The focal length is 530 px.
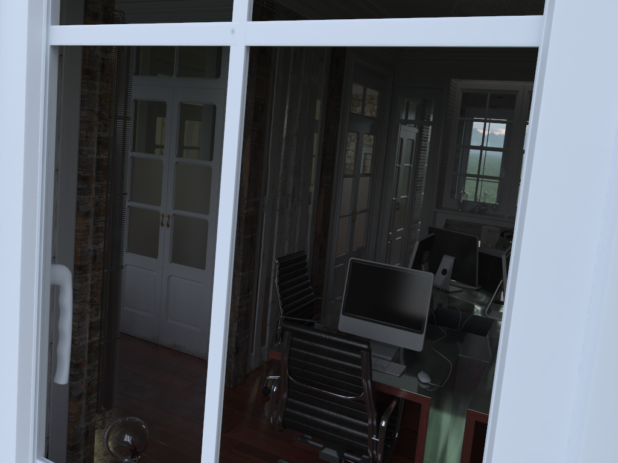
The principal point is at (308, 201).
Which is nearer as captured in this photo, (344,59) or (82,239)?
(82,239)

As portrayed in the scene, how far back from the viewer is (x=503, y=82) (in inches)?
236

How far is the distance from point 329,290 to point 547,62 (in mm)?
4989

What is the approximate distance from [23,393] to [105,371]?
2.41 meters

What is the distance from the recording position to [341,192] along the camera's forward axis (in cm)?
517

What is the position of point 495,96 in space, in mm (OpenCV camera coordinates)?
(2105, -1183, 6022)

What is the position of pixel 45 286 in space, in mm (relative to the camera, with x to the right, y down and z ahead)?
(-332, 107, 674)

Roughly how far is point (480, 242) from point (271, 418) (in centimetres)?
419

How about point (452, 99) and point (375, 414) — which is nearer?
point (375, 414)

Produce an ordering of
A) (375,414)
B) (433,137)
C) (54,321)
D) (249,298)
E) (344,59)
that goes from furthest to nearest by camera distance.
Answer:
(433,137) > (344,59) > (249,298) > (54,321) > (375,414)

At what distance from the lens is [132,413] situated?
3461mm

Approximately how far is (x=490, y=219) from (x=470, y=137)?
970 mm

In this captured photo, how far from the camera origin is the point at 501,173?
605 cm

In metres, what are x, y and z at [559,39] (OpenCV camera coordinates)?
(0.17, -0.11, 0.37)

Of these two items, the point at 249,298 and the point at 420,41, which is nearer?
the point at 420,41

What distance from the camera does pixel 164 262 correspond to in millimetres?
4487

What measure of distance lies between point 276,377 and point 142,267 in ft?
5.19

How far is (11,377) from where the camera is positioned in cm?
67

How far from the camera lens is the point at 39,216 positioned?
65 cm

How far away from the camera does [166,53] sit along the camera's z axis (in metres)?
4.35

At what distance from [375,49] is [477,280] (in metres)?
2.50

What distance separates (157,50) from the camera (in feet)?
14.4

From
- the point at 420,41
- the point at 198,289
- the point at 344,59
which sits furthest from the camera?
the point at 344,59
